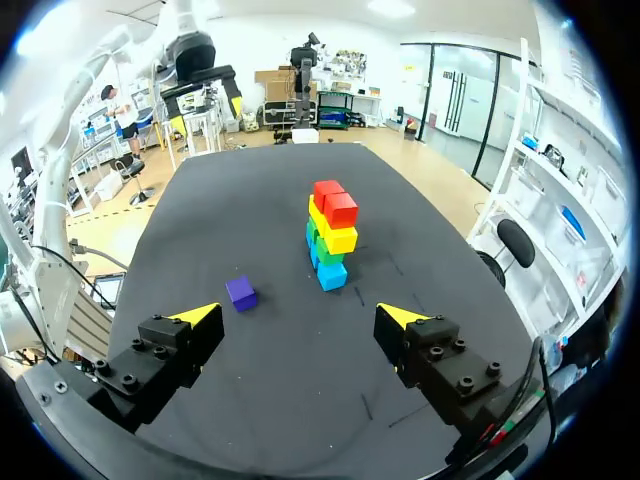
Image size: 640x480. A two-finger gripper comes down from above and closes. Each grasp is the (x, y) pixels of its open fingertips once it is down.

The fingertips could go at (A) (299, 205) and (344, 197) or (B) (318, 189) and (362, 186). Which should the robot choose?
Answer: A

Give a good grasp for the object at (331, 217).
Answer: [[304, 220], [360, 212]]

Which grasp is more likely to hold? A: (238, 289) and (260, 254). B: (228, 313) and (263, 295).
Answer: B

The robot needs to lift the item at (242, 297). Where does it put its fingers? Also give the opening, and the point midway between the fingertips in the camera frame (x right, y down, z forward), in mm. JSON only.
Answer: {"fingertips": [[225, 304], [261, 290]], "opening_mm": 52, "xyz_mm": [-82, 85, 260]}

